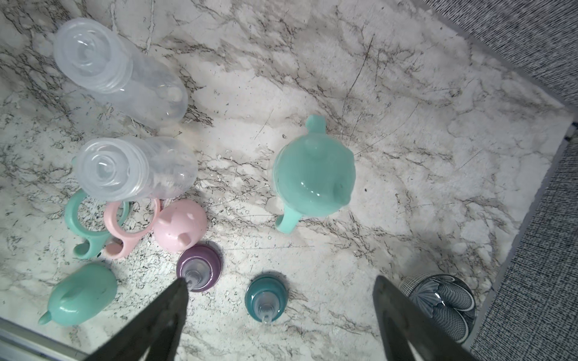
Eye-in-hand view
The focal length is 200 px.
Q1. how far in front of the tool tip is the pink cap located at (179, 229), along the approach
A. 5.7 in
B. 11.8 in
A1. A. 5.7 in

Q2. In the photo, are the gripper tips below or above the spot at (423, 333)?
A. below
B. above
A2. B. above

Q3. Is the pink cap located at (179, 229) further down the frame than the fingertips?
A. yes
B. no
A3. B. no

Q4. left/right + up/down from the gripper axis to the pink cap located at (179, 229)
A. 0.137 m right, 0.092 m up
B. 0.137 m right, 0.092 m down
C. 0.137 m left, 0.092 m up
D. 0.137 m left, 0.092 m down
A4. D. 0.137 m left, 0.092 m down

